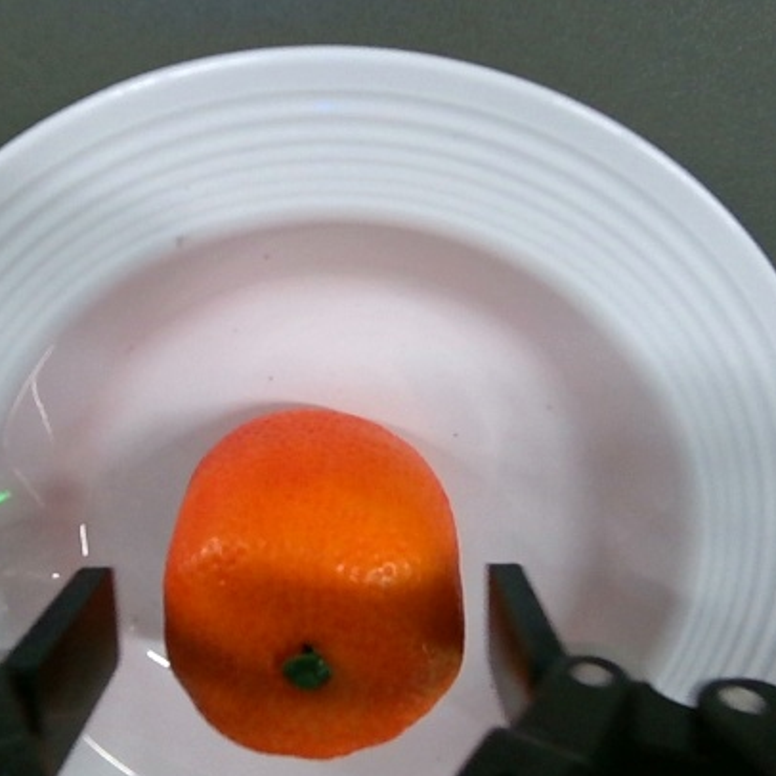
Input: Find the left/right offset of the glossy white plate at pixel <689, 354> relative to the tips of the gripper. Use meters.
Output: Right: 0.079 meters
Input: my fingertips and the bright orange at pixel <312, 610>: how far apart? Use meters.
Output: 0.035 meters
